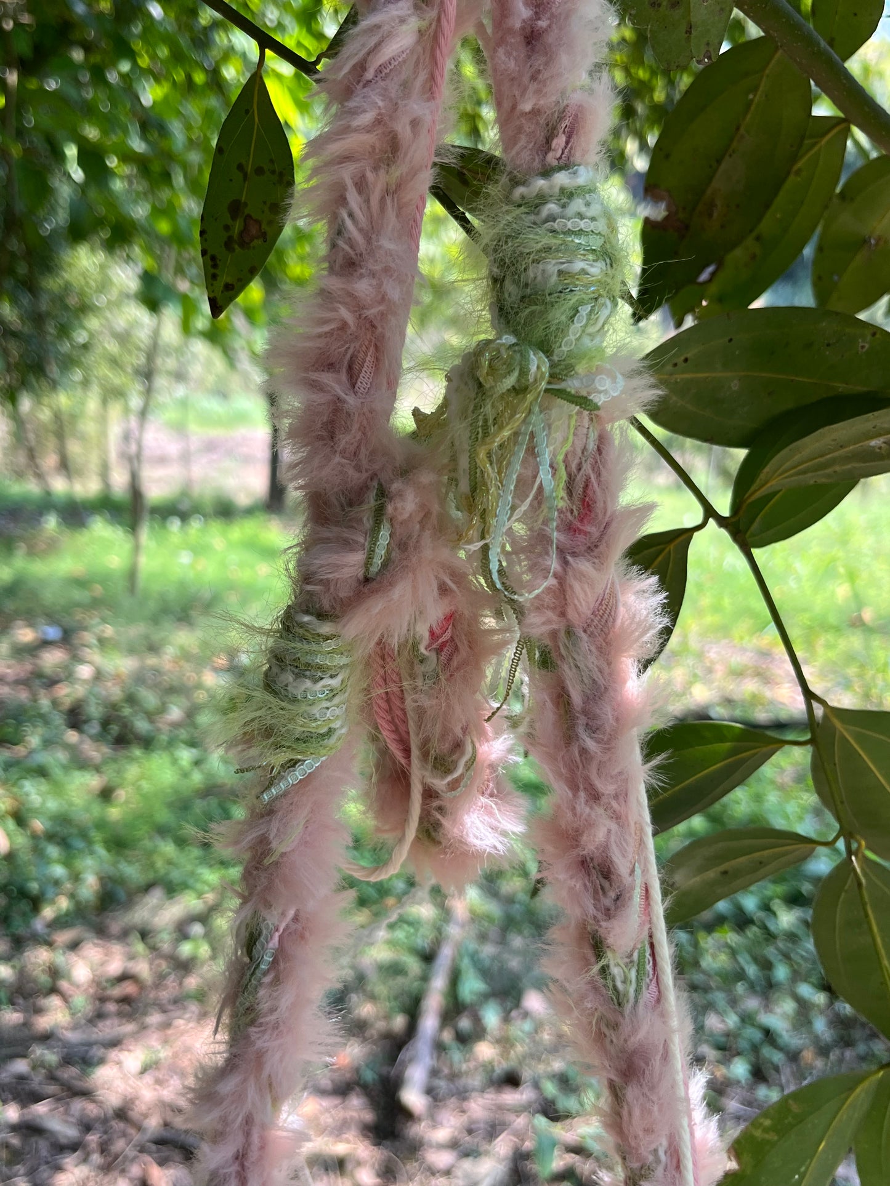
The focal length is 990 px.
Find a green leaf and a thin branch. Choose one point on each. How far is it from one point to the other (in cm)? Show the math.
Green leaf: pixel (719, 162), depth ≈ 43.9 cm
Thin branch: pixel (769, 605), depth ≈ 41.8 cm
Offset across the image ≈ 19.7 cm
Depth offset = 43.9 - 41.8 = 2.1 cm
Straight-line distance = √(offset across the image² + depth offset²) = √(19.7² + 2.1²) = 19.8 cm
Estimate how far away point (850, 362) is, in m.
0.393
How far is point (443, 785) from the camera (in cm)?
33.6
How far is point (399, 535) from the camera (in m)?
0.294
